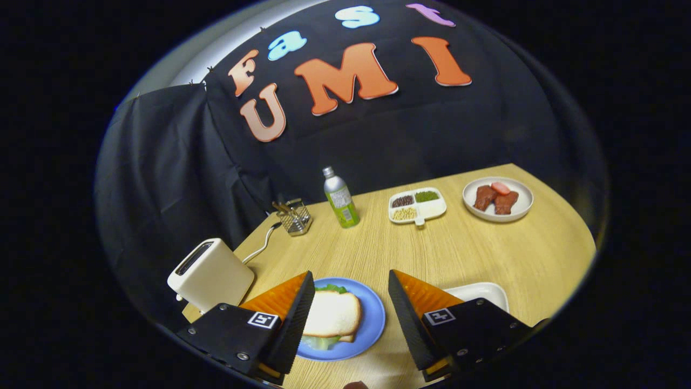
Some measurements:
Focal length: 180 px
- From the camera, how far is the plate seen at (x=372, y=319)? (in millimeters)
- About 211 mm.
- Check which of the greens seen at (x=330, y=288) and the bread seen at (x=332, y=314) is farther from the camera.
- Looks like the greens.
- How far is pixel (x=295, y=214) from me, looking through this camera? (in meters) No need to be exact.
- Looks like 0.56 m.
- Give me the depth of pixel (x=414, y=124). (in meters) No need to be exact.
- Depth: 0.57 m.
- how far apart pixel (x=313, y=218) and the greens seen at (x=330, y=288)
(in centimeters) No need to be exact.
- Close to 40 cm.
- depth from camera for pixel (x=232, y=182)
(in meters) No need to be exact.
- About 0.98 m.
